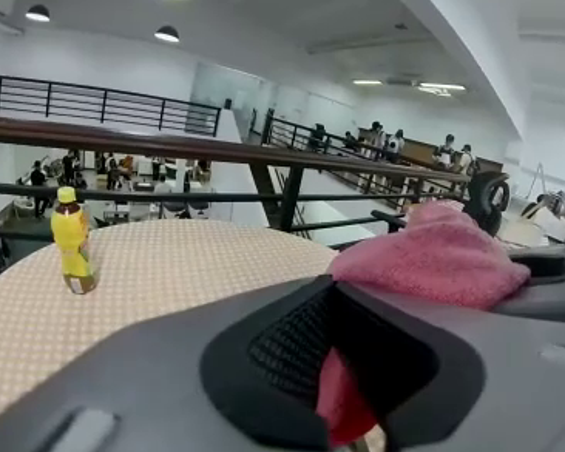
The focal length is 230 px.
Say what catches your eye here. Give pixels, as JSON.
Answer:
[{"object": "yellow bottle", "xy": [71, 239]}]

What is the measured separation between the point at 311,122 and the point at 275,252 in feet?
25.470

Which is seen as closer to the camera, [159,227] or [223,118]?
[159,227]

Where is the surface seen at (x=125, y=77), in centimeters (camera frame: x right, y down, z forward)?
(-448.8, -365.4, 511.1)

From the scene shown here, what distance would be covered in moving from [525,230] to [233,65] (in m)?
7.392

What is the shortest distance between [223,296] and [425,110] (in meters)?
7.826

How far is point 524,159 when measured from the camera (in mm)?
3887

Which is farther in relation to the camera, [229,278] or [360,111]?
[360,111]

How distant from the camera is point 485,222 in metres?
0.688

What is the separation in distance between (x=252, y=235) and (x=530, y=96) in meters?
7.462

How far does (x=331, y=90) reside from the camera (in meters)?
6.953

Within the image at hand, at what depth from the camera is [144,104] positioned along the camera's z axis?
18.693 feet

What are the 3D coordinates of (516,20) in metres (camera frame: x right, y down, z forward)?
(3.685, -3.120, 1.554)

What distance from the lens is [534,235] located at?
3.280 ft

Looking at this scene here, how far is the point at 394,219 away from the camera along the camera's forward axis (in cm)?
126.4

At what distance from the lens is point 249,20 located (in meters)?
5.018

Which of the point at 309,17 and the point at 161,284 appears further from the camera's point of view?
the point at 309,17

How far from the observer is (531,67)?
2.330m
